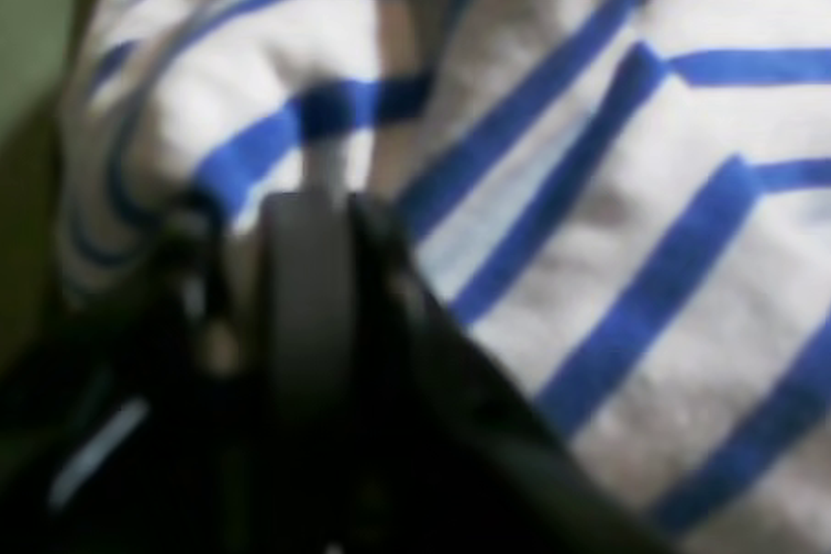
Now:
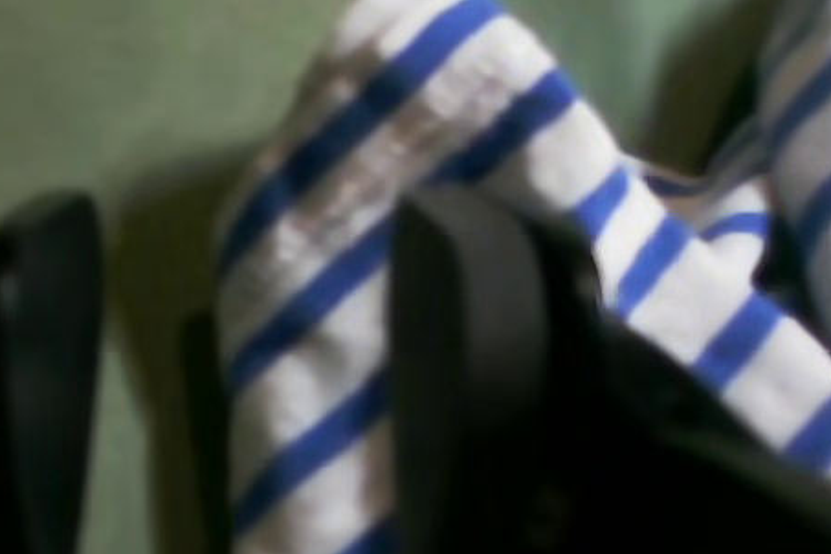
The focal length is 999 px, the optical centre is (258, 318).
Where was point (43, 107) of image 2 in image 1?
out of view
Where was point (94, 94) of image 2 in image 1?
[12, 8]
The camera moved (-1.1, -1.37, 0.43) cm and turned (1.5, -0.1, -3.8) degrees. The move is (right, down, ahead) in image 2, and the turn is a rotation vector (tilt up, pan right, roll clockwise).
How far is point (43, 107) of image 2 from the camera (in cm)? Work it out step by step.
In image 1: out of view, so can't triangulate
Depth by eye: about 16.6 cm
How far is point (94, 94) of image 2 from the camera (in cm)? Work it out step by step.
In image 1: (12, 8)
Lens distortion: small
Without the rotation = (12, 8) rotated by (-1.5, 0.1, 3.8) degrees = (36, 21)
Disparity in y = 21 - 94 = -73 px
Pixels from centre = 21 - 318 = -297 px
Depth = (focal length * move down - pixels from centre * move ahead) / disparity = (999 * (-1.37) - (-297) * 0.43) / (-73) = (-1368.63 - (-127.71)) / (-73) = -1240.92 / (-73) = 17.0 cm
